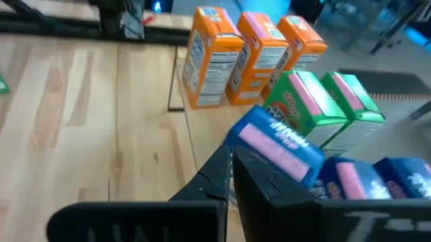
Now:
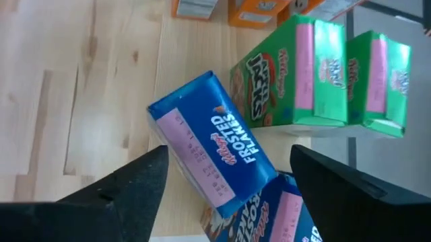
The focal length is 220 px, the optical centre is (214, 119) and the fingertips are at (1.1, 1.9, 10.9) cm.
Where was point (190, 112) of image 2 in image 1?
[258, 123]
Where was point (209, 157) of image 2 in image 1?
[281, 147]
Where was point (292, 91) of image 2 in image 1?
[305, 108]
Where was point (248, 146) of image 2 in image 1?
[299, 137]
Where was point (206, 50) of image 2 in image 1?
[223, 125]
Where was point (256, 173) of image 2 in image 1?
[313, 151]
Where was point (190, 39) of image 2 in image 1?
[210, 120]
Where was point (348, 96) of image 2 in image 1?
[338, 106]
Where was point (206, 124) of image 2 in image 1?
[269, 129]
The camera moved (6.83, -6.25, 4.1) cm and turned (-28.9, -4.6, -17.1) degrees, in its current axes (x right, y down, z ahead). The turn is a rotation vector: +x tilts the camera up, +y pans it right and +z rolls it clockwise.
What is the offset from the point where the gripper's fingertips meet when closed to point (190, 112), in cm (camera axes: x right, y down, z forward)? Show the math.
Match in image 1: (258, 123)
Lens distortion: small
With the camera's turn undone = (258, 123) rotated by (28.9, 4.6, 17.1) degrees = (298, 22)
Parallax in x = 298 − 190 = 108 px
Pixels from centre = 298 − 214 = 84 px
Depth = (focal length × move right − pixels from centre × move ahead) ÷ parallax = (220 × 6.83 − 84 × 4.1) ÷ 108 = (1502.6 − 344.4) ÷ 108 = 1158.2 ÷ 108 = 10.7 cm
Right of the camera = (x − centre x) × depth ÷ focal length = (190 − 214) × 10.7 ÷ 220 = -1.2 cm
Down from the camera = (y − centre y) × depth ÷ focal length = (112 − 119) × 10.7 ÷ 220 = -0.3 cm
Offset = (right, down, depth) − fingertips = (-1.2, -0.3, 10.7) − (1.1, 1.9, 10.9) = (-2.3, -2.2, -0.2) cm
Would closing now pinch that exact spot? no
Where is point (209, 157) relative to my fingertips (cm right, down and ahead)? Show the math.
Match in image 1: (281, 147)
Lens distortion: small
With the camera's turn undone = (281, 147) rotated by (28.9, 4.6, 17.1) degrees = (310, 56)
Parallax in x = 310 − 209 = 101 px
Pixels from centre = 310 − 214 = 96 px
Depth = (focal length × move right − pixels from centre × move ahead) ÷ parallax = (220 × 6.83 − 96 × 4.1) ÷ 101 = (1502.6 − 393.6) ÷ 101 = 1109 ÷ 101 = 11.0 cm
Right of the camera = (x − centre x) × depth ÷ focal length = (209 − 214) × 11.0 ÷ 220 = -0.2 cm
Down from the camera = (y − centre y) × depth ÷ focal length = (157 − 119) × 11.0 ÷ 220 = 1.9 cm
Offset = (right, down, depth) − fingertips = (-0.2, 1.9, 11.0) − (1.1, 1.9, 10.9) = (-1.3, 0.0, 0.1) cm
Would closing now pinch that exact spot? yes
